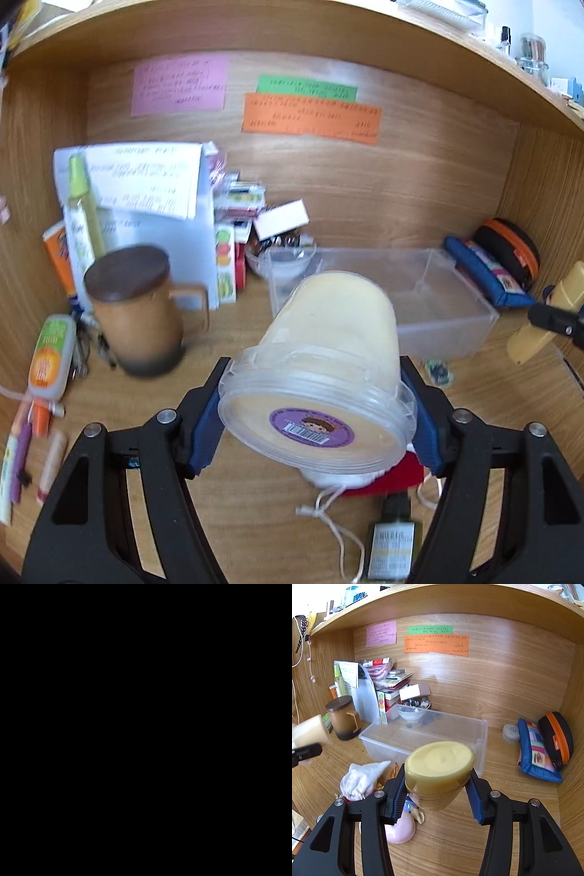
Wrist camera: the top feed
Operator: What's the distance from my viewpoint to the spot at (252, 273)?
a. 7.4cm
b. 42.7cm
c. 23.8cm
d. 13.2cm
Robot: b. 42.7cm
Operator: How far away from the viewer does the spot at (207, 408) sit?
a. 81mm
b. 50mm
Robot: a. 81mm
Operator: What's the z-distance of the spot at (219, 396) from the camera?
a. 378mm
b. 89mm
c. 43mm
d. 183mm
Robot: b. 89mm
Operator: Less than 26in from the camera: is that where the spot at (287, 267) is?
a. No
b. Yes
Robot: b. Yes
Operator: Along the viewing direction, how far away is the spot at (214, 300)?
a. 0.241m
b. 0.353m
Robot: b. 0.353m
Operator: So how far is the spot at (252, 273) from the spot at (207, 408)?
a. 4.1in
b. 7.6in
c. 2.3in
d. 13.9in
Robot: d. 13.9in
